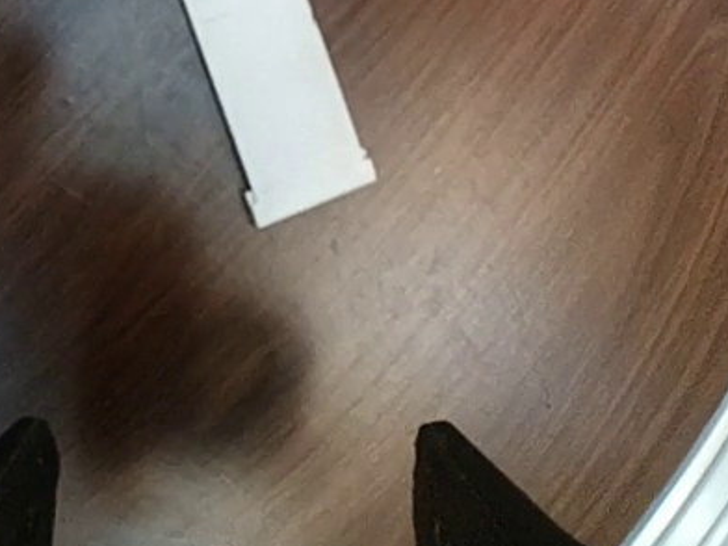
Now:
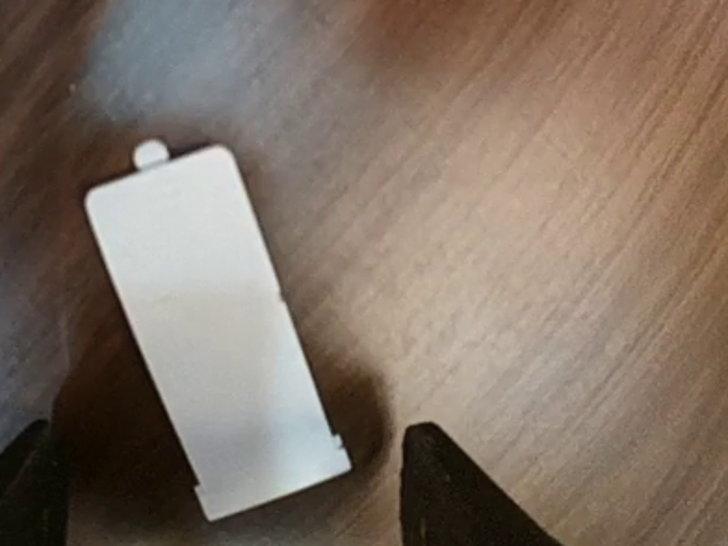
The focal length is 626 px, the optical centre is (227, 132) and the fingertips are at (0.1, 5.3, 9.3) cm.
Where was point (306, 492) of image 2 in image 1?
[339, 202]
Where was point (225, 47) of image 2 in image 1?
out of view
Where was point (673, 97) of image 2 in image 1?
out of view
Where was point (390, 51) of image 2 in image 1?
out of view
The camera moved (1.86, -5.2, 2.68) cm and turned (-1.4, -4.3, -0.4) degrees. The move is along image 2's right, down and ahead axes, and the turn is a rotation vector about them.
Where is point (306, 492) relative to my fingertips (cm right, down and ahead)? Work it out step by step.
In image 1: (339, 202)
Lens distortion: too large to triangulate
Estimated depth ≈ 10.0 cm
Right of the camera ≈ 1.4 cm
Down from the camera ≈ 6.5 cm
Offset = (right, down, depth) - fingertips = (1.4, 6.5, 10.0) - (0.1, 5.3, 9.3) = (1.3, 1.2, 0.7) cm
If I closed now, would that point be between the fingertips? maybe
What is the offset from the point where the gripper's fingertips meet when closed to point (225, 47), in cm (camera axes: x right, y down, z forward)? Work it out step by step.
In image 1: out of view, so can't triangulate
Estimated depth ≈ 10.0 cm
Right of the camera = (x - centre x) * depth / focal length = (225 - 227) * 10.0 / 626 = 0.0 cm
Down from the camera = (y - centre y) * depth / focal length = (47 - 132) * 10.0 / 626 = -1.4 cm
Offset = (right, down, depth) - fingertips = (0.0, -1.4, 10.0) - (0.1, 5.3, 9.3) = (-0.1, -6.7, 0.7) cm
If I closed now, would that point be between the fingertips? no
